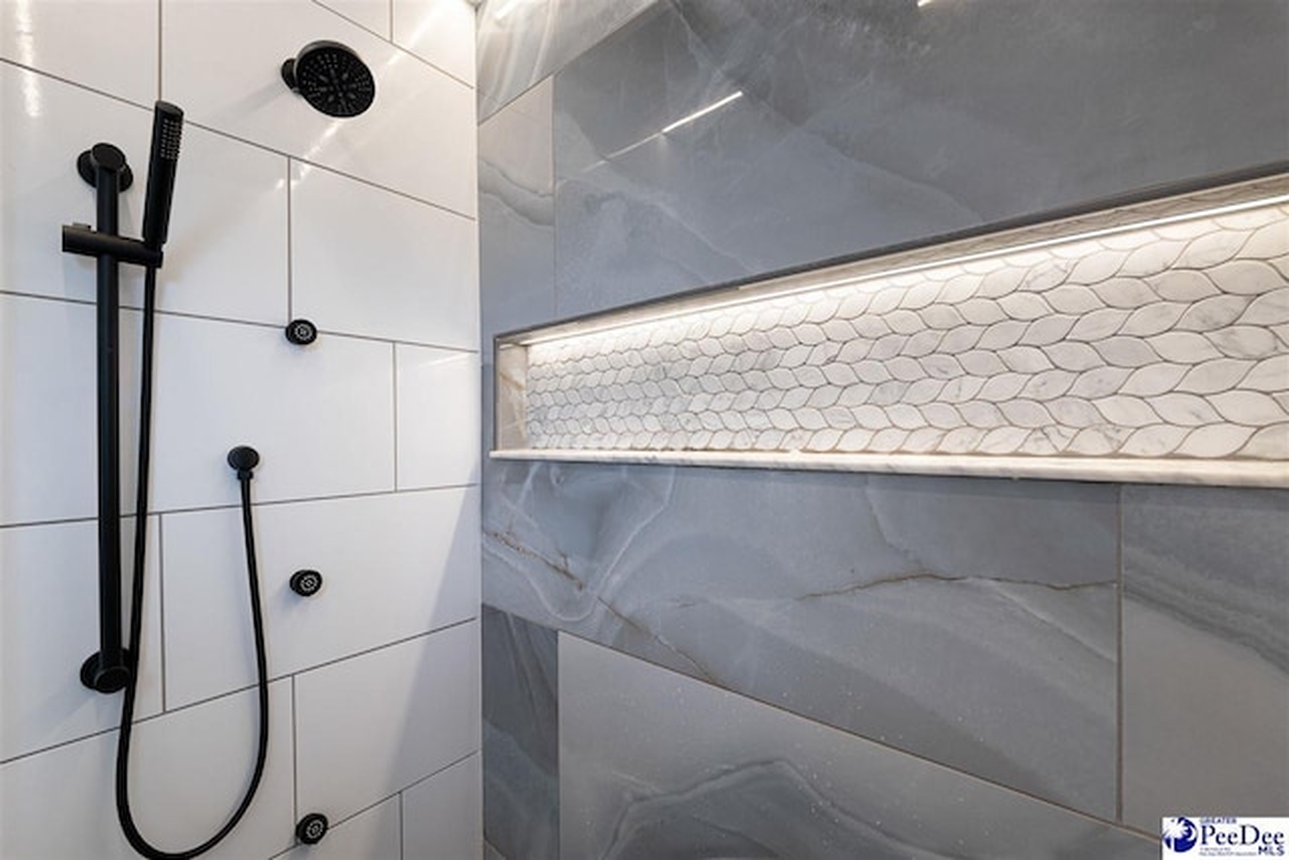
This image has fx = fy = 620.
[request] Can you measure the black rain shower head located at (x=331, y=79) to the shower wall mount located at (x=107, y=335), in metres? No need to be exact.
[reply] about 0.49 m
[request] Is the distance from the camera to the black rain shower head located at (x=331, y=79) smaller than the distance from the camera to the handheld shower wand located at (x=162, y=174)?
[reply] no
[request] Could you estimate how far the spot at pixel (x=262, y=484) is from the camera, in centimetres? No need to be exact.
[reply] about 100 cm
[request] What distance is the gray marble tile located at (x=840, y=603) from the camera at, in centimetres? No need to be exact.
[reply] about 82 cm
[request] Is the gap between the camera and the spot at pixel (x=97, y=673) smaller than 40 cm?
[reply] no
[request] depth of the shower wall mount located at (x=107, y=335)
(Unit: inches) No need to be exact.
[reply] about 32 in
